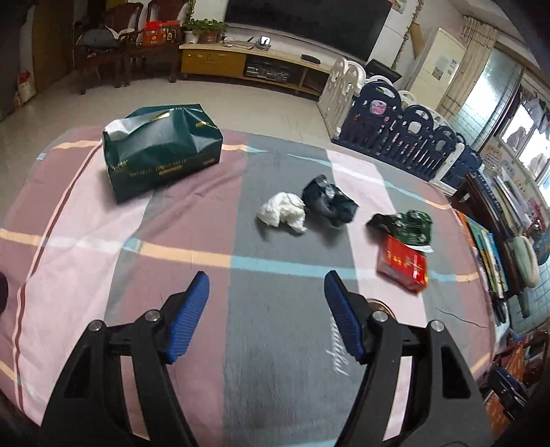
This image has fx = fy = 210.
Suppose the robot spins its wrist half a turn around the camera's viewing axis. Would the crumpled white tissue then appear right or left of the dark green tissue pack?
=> left
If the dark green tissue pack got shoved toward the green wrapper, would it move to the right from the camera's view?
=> yes
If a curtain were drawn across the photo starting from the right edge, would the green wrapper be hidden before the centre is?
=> yes
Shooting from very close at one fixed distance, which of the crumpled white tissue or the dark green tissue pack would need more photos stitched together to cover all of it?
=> the dark green tissue pack
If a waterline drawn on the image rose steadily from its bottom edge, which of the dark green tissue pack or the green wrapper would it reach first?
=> the green wrapper
